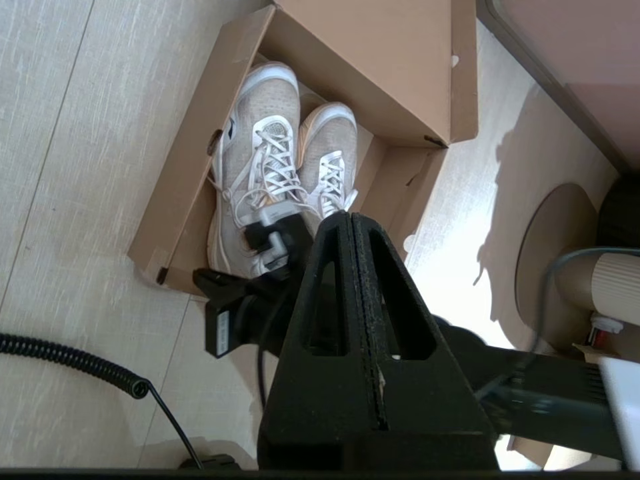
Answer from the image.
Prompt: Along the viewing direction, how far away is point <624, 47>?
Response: approximately 73.4 centimetres

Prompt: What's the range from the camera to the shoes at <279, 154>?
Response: approximately 51.2 centimetres

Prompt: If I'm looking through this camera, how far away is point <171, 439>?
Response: approximately 57.4 centimetres

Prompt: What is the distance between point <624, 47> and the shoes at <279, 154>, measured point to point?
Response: approximately 64.1 centimetres

